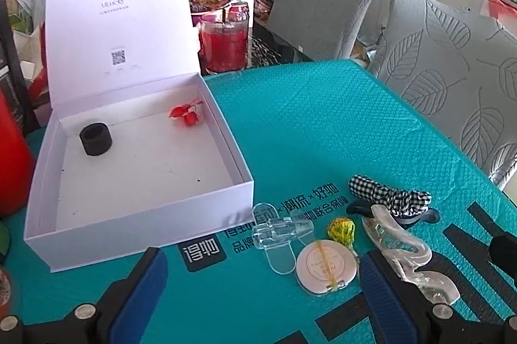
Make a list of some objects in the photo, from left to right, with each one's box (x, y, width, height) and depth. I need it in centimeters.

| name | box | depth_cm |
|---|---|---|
| black cylindrical ring | [80, 122, 32, 34] | 32.4 |
| clear plastic hair clip | [253, 203, 61, 72] | 25.4 |
| round pink compact | [295, 240, 62, 55] | 24.2 |
| yellow wrapped candy | [327, 217, 28, 33] | 25.8 |
| checkered hair clip | [348, 175, 84, 42] | 25.7 |
| clear plastic hair clip | [363, 205, 97, 100] | 22.8 |

